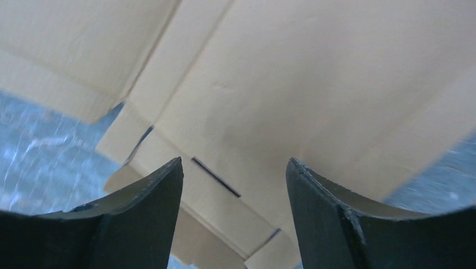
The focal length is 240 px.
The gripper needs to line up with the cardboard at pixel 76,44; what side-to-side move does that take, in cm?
11.0 to the left
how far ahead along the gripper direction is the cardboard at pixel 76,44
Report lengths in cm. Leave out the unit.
7.3
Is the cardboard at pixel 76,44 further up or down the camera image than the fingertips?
up
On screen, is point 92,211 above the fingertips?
no
